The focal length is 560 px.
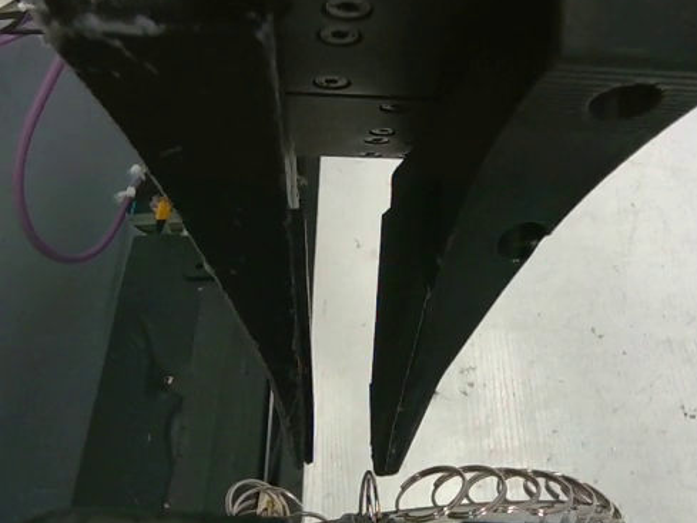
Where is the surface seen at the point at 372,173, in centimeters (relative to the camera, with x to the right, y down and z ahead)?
(2.2, -7.9, 50.3)

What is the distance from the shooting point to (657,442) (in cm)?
34.9

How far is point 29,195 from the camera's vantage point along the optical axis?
1.783ft

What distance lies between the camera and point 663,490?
334mm

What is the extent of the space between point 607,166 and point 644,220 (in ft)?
1.378

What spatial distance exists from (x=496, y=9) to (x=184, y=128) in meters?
0.042

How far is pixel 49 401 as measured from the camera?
42.9cm

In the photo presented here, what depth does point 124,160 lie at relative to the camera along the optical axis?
0.545 metres

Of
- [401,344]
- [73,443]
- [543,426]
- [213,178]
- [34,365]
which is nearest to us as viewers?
[213,178]

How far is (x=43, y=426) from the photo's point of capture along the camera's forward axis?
1.376 feet

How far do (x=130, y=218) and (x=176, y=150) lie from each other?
1.535ft

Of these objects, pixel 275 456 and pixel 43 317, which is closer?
pixel 275 456

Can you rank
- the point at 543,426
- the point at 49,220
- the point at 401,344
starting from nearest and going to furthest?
1. the point at 401,344
2. the point at 543,426
3. the point at 49,220

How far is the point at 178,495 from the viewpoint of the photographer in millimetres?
375

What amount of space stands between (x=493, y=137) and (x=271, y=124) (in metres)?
0.026

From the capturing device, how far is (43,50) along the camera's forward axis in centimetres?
65.6

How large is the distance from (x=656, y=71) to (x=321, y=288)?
0.402 meters

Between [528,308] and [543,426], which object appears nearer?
[543,426]

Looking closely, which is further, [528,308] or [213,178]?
[528,308]

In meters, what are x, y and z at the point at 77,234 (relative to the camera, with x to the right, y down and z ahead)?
(-0.240, -0.024, 0.508)

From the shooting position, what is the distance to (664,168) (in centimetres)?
46.0

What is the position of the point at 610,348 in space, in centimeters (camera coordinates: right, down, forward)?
(18.6, 6.2, 38.7)

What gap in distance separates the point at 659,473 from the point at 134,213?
1.485 ft
